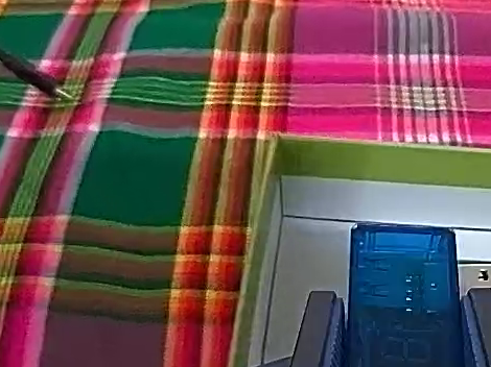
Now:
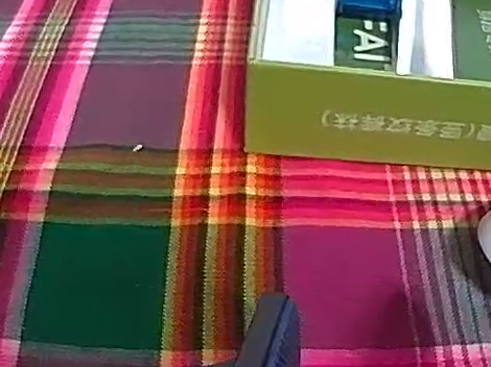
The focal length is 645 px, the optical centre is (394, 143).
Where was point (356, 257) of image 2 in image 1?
out of view
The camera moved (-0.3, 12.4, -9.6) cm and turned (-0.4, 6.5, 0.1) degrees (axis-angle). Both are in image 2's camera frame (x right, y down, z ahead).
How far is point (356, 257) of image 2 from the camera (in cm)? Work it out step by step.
Same point in image 1: out of view, so can't triangulate
Depth: about 17.1 cm
